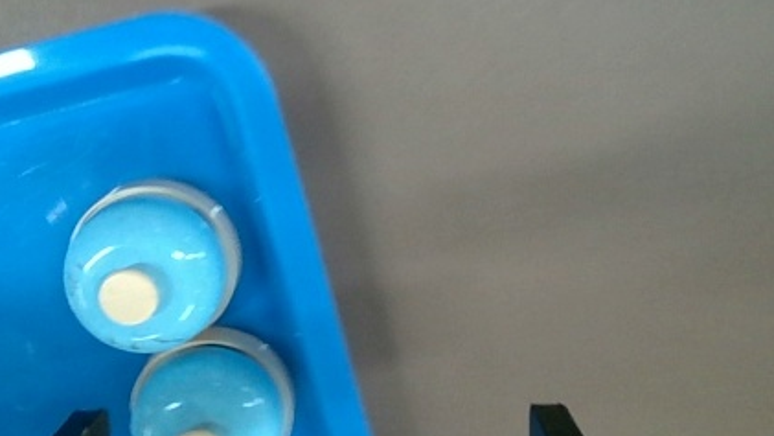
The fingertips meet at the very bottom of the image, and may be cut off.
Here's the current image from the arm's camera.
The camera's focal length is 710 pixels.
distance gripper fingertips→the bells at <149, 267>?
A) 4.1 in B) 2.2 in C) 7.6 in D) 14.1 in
A)
